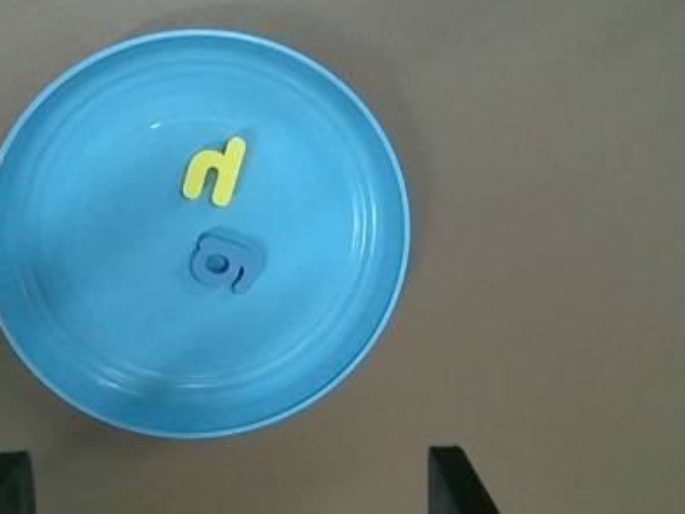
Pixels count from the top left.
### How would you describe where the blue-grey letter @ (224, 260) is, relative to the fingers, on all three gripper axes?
1.4 centimetres left, 1.7 centimetres up and 17.1 centimetres forward from the fingertips.

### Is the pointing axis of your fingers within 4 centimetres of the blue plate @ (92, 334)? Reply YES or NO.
NO.

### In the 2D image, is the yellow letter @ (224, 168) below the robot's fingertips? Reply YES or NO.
NO.

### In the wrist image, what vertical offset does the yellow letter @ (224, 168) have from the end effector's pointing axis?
Jog 6.3 centimetres up.

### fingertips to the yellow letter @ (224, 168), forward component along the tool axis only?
Estimated 15.8 centimetres.

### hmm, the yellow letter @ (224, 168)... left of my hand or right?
Left, that's it.

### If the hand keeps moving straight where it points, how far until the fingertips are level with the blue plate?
About 16.6 centimetres.

